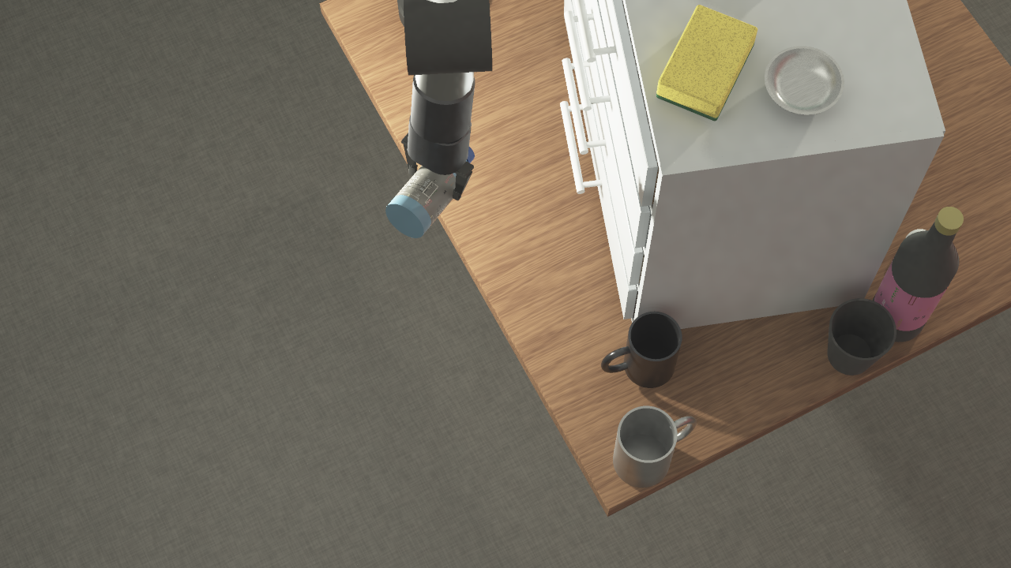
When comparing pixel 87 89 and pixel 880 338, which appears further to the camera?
pixel 87 89

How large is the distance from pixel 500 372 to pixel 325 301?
369 millimetres

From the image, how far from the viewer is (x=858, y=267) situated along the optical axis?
2.102 meters

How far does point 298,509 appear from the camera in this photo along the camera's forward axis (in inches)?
118.94

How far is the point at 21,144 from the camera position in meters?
3.330

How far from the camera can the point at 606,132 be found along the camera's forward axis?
2096 mm

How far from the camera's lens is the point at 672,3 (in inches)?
73.48

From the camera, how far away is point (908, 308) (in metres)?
2.095

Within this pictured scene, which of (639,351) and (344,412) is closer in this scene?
(639,351)

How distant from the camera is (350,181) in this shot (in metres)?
3.292

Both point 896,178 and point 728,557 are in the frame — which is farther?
point 728,557

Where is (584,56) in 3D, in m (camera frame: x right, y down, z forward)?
(0.107, -0.306, 2.212)

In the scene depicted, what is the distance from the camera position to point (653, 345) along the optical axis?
7.196 ft

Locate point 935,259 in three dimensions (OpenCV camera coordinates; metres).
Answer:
(0.522, -0.029, 1.997)

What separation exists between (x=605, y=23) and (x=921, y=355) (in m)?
1.419

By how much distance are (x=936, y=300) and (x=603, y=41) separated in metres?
0.537

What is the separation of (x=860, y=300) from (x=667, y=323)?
252 millimetres

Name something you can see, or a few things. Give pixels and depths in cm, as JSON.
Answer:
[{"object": "bottle", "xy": [422, 200], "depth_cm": 184.3}, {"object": "cup", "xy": [859, 335], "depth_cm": 219.4}]
